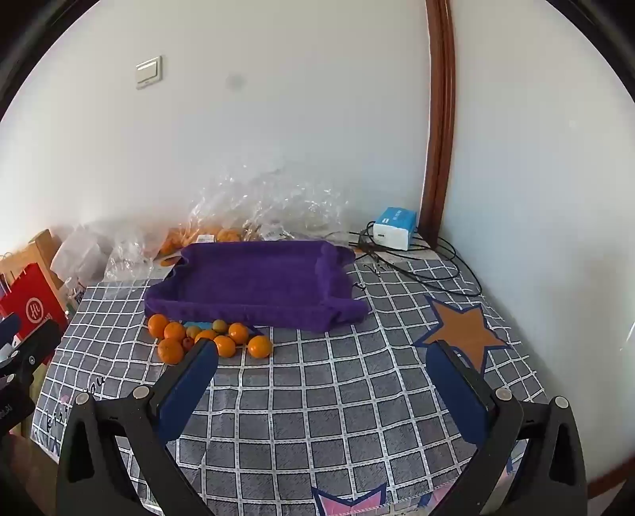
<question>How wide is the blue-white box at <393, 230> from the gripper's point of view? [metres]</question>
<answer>roughly 0.094 m</answer>
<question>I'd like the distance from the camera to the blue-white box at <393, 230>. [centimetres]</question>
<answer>Estimated at 55.3 cm.</answer>
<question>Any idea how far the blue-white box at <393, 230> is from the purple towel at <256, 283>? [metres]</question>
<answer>Close to 0.329 m.</answer>
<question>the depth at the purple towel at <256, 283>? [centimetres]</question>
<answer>Its depth is about 45.8 cm.</answer>
